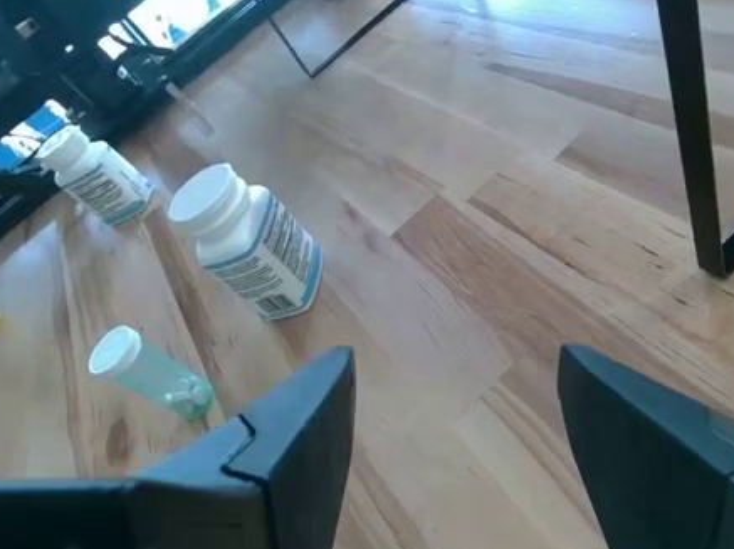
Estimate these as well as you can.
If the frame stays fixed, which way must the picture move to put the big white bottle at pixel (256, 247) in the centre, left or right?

Right

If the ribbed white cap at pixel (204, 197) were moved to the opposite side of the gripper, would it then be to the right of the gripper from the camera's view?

Yes

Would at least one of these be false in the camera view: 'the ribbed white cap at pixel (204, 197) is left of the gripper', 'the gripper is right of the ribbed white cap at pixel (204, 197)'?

No

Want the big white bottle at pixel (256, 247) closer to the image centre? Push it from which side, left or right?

Left

